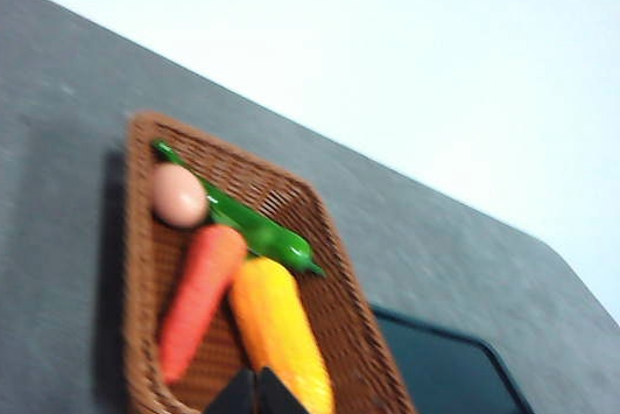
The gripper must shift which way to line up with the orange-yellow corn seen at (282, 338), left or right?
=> From the hand's current position, the orange-yellow corn seen at (282, 338) is to the right.
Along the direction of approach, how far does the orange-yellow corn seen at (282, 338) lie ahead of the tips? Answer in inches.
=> The along-axis distance from the fingertips to the orange-yellow corn seen at (282, 338) works out to 7.9 inches.
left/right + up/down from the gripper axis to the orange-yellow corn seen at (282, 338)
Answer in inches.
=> In the gripper frame, pointing the fingers straight at the orange-yellow corn seen at (282, 338) calls for a shift of 0.7 inches to the right and 4.0 inches down.
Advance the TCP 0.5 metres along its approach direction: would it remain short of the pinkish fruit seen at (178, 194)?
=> No.
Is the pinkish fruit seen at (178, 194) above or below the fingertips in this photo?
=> In the photo, the pinkish fruit seen at (178, 194) is above the fingertips.
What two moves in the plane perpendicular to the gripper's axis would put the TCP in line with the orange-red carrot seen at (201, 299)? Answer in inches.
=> The in-plane displacement from the gripper axis to the orange-red carrot seen at (201, 299) amounts to 1.5 inches to the left and 3.1 inches down.
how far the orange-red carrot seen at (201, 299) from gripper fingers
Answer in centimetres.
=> From the end effector fingertips to the orange-red carrot seen at (201, 299) it is 22.8 centimetres.
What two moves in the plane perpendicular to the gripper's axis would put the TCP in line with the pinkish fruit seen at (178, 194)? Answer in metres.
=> The alignment correction needed for the pinkish fruit seen at (178, 194) in gripper coordinates is 0.062 metres to the left and 0.030 metres down.
